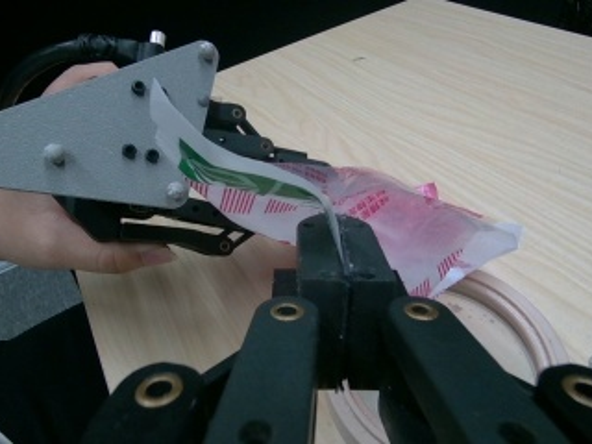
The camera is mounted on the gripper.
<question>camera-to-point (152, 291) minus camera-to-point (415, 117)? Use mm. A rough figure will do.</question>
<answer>Estimated -109 mm.</answer>
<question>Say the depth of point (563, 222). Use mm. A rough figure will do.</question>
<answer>281 mm or so.</answer>
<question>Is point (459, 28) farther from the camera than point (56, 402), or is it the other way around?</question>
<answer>Point (459, 28), by depth.</answer>
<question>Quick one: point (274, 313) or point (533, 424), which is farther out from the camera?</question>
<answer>That's point (274, 313).</answer>
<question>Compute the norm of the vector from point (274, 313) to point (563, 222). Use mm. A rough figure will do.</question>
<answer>Somewhere around 283 mm.</answer>
